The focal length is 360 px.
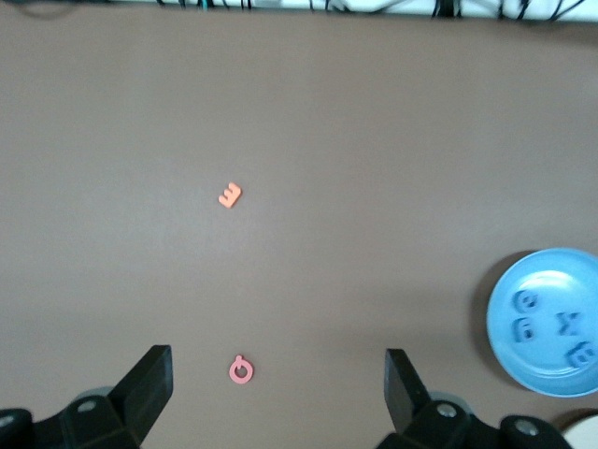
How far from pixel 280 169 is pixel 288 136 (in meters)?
0.055

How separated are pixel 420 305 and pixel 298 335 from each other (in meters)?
0.190

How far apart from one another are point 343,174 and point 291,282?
7.27 inches

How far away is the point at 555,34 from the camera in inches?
22.21

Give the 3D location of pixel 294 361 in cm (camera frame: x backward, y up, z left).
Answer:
(-54.7, -20.1, 1.1)

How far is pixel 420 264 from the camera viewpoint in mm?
552

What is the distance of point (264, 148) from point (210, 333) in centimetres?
29.9

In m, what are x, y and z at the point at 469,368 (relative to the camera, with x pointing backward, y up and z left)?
(-0.539, -0.209, -0.251)

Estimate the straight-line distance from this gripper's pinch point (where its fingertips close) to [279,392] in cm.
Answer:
42.4

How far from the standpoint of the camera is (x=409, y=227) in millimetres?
555

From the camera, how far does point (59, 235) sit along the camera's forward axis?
57.4 cm

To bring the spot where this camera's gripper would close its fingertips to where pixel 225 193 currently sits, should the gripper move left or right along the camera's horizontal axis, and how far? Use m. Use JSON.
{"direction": "left", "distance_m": 0.109}

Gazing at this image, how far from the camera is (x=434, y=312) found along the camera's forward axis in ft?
1.795

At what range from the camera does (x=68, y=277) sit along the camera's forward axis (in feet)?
1.873

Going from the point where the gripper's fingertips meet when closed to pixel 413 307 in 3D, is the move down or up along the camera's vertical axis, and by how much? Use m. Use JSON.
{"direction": "down", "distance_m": 0.057}

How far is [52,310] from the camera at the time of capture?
0.570 metres

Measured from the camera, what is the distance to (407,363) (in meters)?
0.135

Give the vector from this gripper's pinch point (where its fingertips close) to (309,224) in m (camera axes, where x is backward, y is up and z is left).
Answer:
(-0.394, 0.069, -0.022)

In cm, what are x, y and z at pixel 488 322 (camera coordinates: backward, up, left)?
(-52.0, -13.5, -26.9)

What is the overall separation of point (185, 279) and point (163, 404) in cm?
43.6

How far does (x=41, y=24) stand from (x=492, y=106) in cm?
74.0

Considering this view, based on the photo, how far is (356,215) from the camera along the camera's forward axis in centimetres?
55.7
